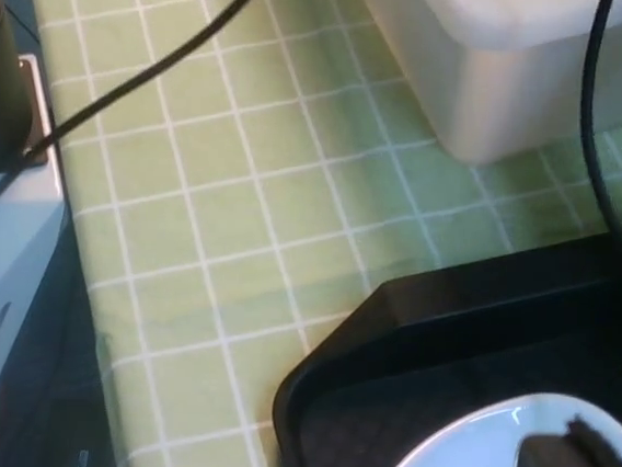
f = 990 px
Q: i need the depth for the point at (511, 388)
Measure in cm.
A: 46.7 cm
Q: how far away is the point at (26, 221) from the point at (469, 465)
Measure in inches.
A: 10.7 in
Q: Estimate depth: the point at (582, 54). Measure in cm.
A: 45.5 cm
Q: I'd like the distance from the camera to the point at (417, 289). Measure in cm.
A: 46.6 cm
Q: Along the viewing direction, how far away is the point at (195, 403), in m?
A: 0.461 m
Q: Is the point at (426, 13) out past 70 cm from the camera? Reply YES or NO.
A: NO
